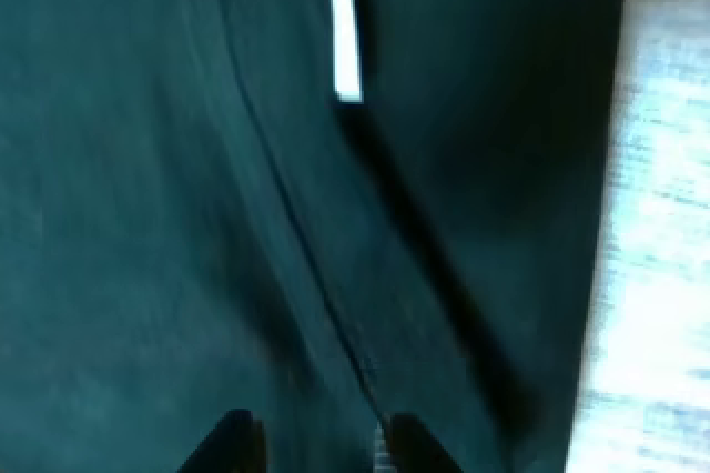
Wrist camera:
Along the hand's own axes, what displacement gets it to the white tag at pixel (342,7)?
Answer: 0.004 meters to the right, 0.047 meters up and 0.055 meters forward
